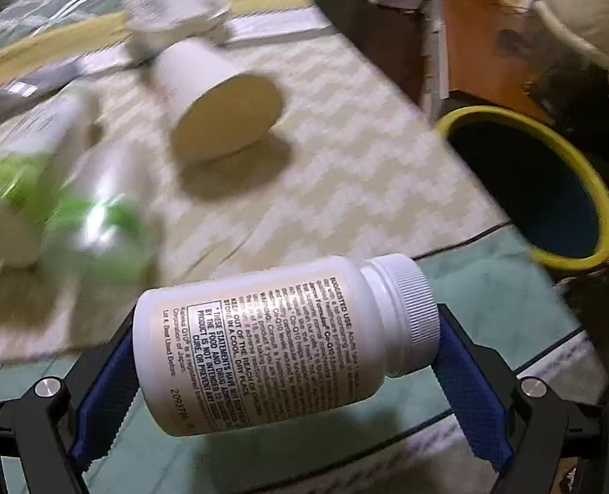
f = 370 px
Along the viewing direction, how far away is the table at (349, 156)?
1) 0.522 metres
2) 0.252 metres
2

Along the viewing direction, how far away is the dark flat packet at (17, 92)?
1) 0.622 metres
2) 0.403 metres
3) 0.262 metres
3

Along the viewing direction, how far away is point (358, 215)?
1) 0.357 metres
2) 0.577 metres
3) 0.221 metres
3

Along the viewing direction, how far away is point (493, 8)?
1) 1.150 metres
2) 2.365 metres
1

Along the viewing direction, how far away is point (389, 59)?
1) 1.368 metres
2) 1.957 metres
2

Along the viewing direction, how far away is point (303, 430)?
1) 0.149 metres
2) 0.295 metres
1

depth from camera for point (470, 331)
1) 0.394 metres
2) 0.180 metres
2

